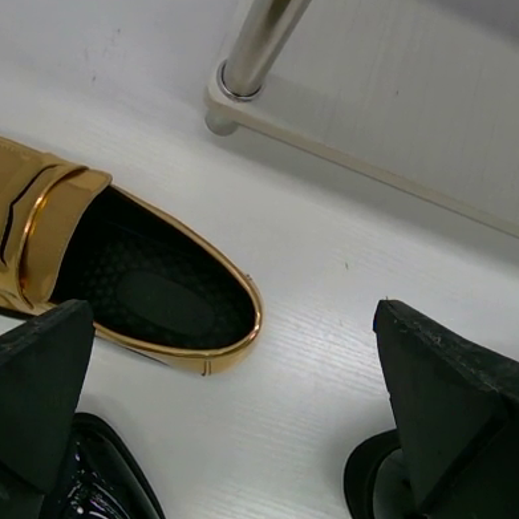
Which way should the camera turn, right or left, for the gold loafer at pixel (x=20, y=228) to still be visible after whatever is at the centre of the current view has left the frame?
=> left
If the gripper swept sideways toward the gold loafer at pixel (x=20, y=228), which of its sides, right or left, would the gripper reach last, as seen from the camera?
=> left
